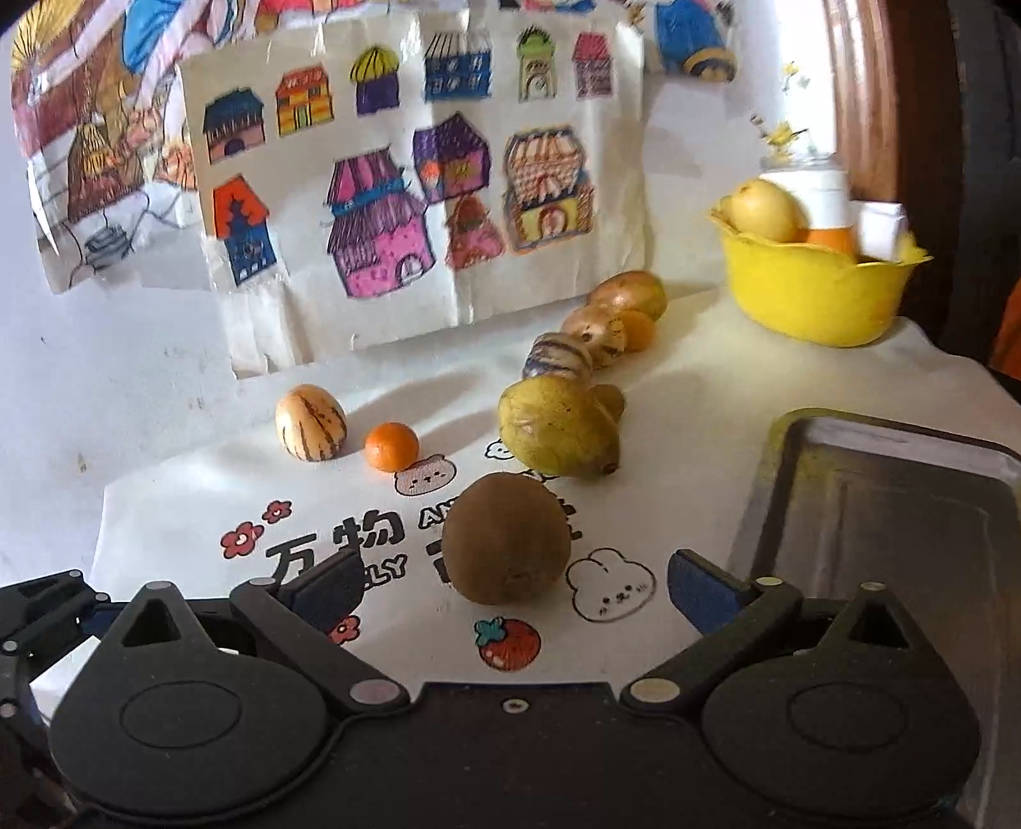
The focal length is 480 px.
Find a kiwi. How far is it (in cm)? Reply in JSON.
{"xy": [505, 528], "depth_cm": 18.7}
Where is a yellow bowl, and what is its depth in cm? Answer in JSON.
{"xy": [806, 292], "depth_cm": 30.5}
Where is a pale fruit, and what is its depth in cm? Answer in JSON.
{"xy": [764, 208], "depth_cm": 28.2}
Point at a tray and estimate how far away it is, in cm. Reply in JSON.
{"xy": [856, 499], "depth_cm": 21.4}
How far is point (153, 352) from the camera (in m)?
0.295
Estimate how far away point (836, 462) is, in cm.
23.9
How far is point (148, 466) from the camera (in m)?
0.326
